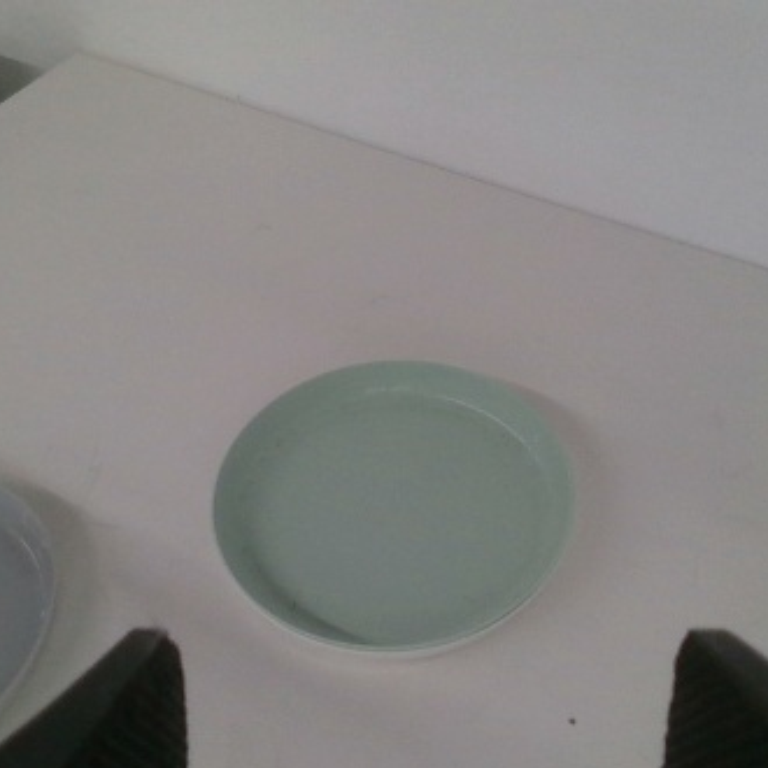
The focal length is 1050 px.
Counting only the direction the gripper points, the pale mint green bowl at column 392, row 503 is ahead of the jaw tips by 402 mm.
